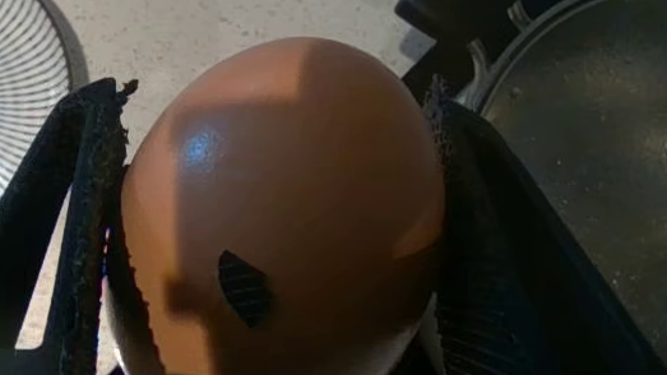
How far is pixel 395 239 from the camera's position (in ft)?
0.33

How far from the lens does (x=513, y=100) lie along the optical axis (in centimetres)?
38.4

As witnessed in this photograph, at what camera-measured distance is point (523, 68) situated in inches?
15.10

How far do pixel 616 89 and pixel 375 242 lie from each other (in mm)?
345

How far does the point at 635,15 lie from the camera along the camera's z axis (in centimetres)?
41.0

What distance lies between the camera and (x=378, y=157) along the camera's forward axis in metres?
0.10

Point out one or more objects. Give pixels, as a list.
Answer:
- egg (281, 242)

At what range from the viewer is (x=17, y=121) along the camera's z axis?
1.418 feet

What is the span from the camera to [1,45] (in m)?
0.43

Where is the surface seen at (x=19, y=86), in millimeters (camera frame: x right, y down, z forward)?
(-174, -56, 434)

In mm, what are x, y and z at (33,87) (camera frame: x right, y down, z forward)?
(-166, -55, 434)

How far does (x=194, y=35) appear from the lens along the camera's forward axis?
0.47 metres
